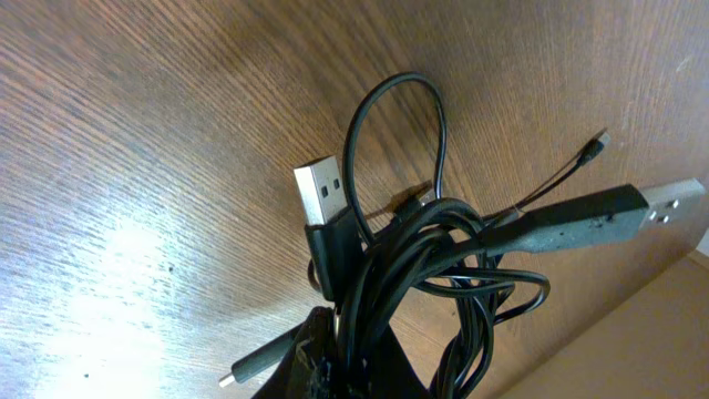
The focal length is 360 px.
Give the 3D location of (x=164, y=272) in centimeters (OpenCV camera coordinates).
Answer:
(-9.1, 3.4, 17.0)

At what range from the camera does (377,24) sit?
0.463 ft

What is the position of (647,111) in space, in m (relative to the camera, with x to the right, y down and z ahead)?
(0.233, -0.071, 0.284)

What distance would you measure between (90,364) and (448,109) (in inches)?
8.96

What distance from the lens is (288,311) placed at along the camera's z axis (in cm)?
23.4

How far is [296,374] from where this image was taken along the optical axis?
0.062 m

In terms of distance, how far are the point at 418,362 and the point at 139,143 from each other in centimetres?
38.0

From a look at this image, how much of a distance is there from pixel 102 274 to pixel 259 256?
0.069 metres

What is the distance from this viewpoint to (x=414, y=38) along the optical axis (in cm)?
15.2

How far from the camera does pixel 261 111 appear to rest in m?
0.142

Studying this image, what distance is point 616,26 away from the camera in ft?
0.670

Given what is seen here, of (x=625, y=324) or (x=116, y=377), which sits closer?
(x=116, y=377)

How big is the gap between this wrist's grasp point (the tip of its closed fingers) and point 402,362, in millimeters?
31

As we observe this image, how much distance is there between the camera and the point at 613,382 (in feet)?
2.396

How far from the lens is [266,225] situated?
0.180m

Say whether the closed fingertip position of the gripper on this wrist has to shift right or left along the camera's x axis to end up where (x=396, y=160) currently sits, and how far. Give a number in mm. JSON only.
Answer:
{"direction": "right", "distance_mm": 23}

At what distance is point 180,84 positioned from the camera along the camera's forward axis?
0.123m

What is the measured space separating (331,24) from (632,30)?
195 mm

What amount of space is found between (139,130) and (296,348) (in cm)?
10.1

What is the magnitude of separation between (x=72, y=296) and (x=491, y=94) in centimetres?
22.4

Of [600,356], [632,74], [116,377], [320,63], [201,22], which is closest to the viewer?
[201,22]

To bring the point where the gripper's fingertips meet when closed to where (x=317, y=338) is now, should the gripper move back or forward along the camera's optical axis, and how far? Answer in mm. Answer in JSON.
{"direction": "back", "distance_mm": 20}

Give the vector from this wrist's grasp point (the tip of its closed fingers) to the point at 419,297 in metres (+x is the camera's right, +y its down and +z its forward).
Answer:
(0.055, 0.049, 0.211)

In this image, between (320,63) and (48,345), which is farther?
(48,345)

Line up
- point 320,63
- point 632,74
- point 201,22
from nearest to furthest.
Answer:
point 201,22
point 320,63
point 632,74

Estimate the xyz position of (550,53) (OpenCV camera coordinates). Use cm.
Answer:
(10.6, -8.0, 19.4)

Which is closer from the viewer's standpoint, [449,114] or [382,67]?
[382,67]
